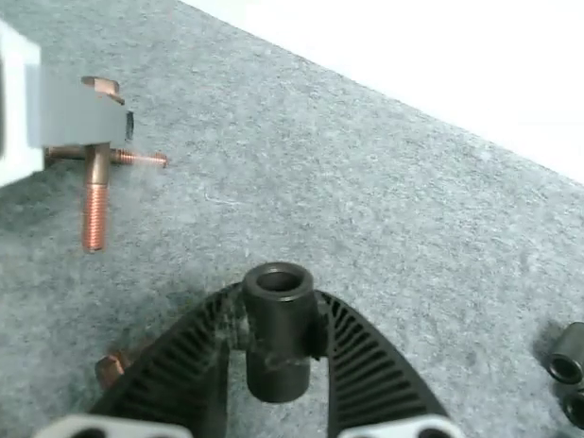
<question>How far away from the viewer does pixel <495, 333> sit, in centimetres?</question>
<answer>around 23.4 cm</answer>
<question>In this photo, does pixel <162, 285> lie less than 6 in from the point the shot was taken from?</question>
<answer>nope</answer>
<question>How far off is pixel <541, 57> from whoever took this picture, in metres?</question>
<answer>around 0.347 m</answer>
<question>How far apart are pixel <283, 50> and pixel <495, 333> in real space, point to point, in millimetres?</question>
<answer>around 346 mm</answer>
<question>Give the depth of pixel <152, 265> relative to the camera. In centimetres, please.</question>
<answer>around 22.0 cm</answer>
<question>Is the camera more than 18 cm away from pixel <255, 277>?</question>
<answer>nope</answer>
